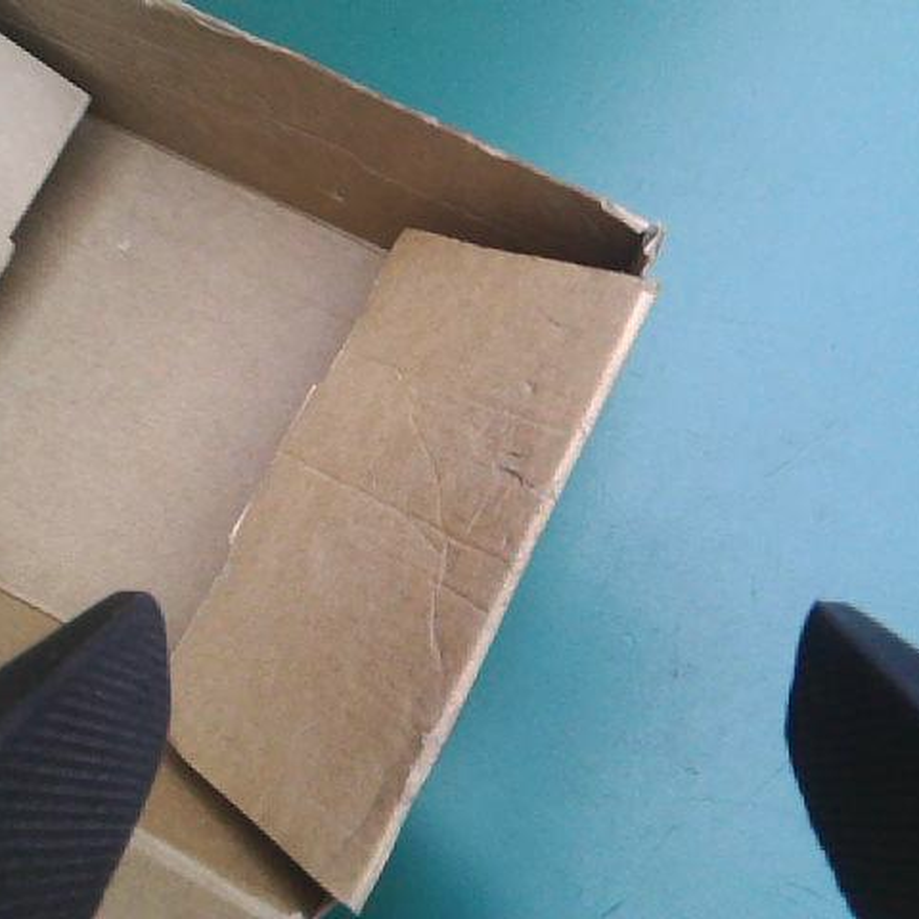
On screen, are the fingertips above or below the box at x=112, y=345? Below.
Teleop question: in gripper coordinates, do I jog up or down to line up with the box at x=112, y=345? Down.
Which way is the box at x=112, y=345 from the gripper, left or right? Left.
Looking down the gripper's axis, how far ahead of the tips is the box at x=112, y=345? 0.248 m.
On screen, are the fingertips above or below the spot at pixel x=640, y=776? Above.
